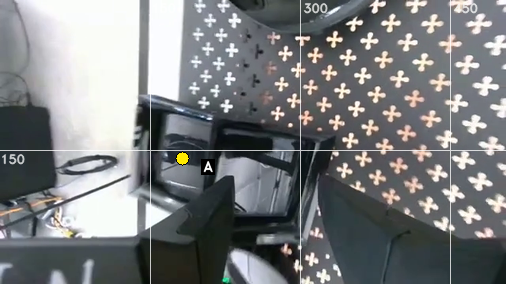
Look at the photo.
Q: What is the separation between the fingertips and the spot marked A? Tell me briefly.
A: The gap is 6.4 cm.
